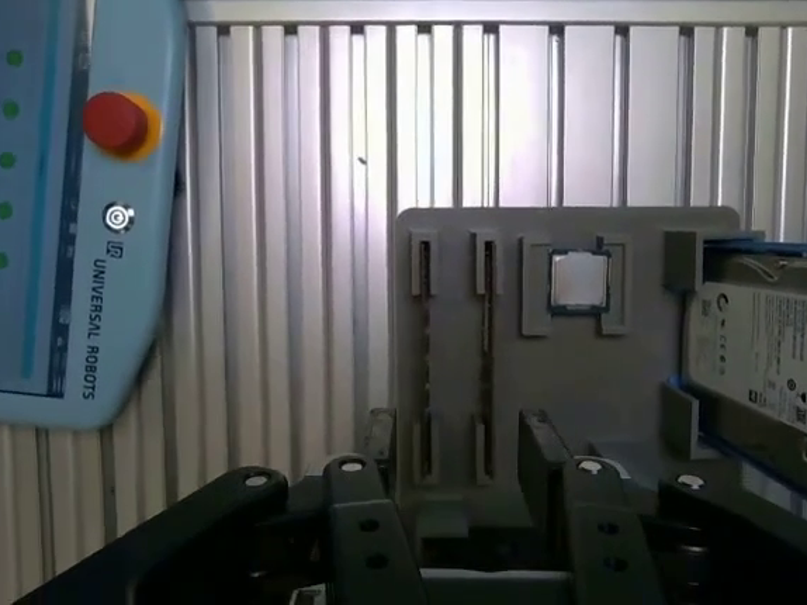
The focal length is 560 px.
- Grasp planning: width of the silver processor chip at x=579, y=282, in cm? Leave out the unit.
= 3.3
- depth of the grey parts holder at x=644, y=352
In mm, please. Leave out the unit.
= 336
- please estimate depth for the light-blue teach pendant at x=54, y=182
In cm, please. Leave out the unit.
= 30.3
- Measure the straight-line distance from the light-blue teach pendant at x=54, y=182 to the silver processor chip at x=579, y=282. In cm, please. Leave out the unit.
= 30.0
